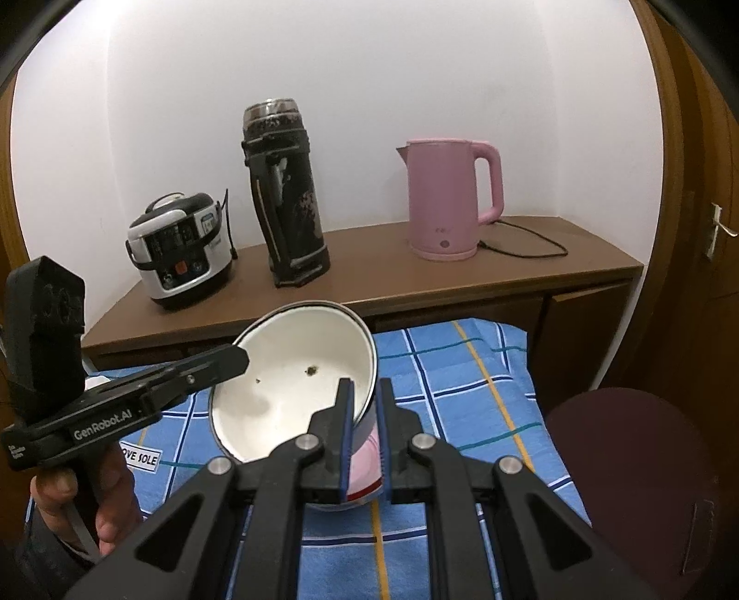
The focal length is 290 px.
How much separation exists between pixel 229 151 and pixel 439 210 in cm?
56.6

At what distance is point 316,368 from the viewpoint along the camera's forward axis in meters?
0.174

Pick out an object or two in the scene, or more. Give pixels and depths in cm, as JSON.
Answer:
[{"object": "white enamel bowl", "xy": [295, 387], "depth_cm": 17.4}, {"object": "brown wooden counter", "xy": [415, 276], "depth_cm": 47.3}]

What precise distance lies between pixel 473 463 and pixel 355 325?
0.311 feet

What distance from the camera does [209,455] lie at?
0.883 ft

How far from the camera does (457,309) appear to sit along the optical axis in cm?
44.9

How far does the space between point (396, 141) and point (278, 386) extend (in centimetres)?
69.5

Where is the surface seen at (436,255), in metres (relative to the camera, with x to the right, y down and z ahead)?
(0.141, -0.115, 0.509)

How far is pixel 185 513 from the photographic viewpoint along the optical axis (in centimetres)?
4.8

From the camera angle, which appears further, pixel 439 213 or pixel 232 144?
pixel 232 144

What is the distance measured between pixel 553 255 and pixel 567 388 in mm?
398

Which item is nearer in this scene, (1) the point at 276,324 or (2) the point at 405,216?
(1) the point at 276,324

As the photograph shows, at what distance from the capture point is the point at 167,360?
45.5cm

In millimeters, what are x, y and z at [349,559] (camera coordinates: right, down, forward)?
(-9, 205, 172)

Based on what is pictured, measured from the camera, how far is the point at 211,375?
13.9 cm

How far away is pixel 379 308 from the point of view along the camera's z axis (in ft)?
1.420

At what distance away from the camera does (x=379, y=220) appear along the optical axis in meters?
0.755

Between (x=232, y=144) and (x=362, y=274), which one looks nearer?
(x=362, y=274)
